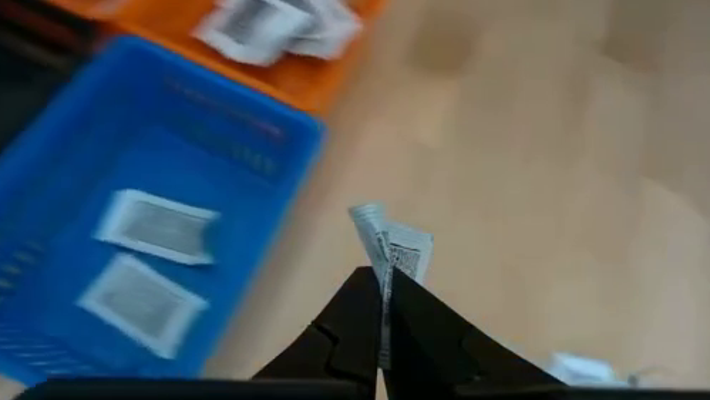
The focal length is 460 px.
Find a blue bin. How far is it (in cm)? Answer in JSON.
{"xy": [154, 127], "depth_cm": 26.4}
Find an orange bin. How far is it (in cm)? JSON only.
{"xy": [167, 7], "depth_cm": 26.3}
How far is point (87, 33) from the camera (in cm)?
23.5
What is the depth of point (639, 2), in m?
0.405
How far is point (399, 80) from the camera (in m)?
0.316
